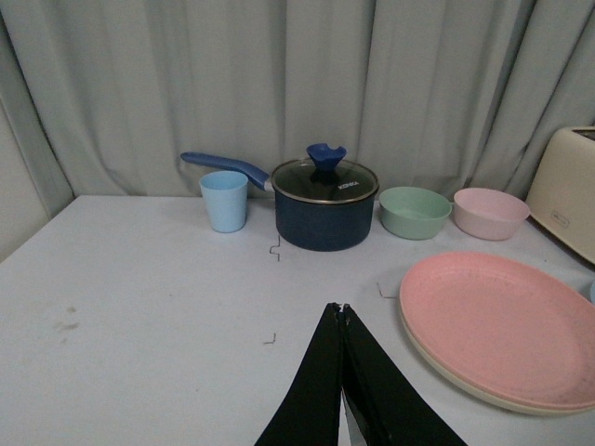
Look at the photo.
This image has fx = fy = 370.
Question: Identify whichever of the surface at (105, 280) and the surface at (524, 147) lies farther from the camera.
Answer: the surface at (524, 147)

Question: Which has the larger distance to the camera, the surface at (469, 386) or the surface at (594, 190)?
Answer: the surface at (594, 190)

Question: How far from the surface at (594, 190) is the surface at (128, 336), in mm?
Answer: about 651 millimetres

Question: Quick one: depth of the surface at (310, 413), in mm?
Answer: about 63 millimetres

